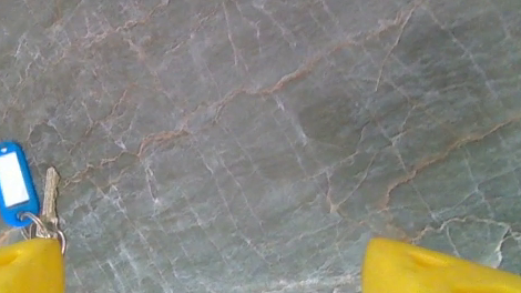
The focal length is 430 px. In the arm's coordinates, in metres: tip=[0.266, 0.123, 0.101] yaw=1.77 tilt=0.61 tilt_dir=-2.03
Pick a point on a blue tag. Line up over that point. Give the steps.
Blue tag: pixel (11, 178)
Spot straight below the gripper: (320, 168)
Offset right in the image ≈ -0.170 m
Offset up in the image ≈ -0.024 m
Image right, in the arm's axes = (cos(yaw), sin(yaw)) = (cos(1.77), sin(1.77)) = (-0.198, 0.980)
Image up, in the arm's axes = (-sin(yaw), cos(yaw)) = (-0.980, -0.198)
Move = offset right · image right + offset up · image up = -0.170 · (-0.198, 0.980) + (-0.024) · (-0.980, -0.198) = (0.057, -0.162) m
Target = tip + move = (0.266, 0.123) + (0.057, -0.162) = (0.323, -0.039) m
Length of the move = √(0.057² + (-0.162)²) = 0.172 m
Lined up already (within 0.02 m)? 0.172 ≥ 0.02, so no
